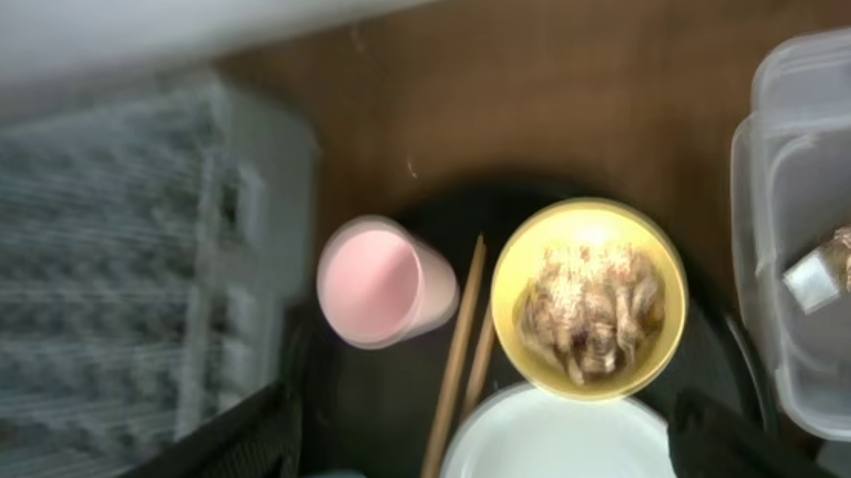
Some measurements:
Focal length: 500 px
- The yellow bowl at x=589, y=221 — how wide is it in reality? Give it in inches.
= 5
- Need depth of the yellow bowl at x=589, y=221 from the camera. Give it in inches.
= 13
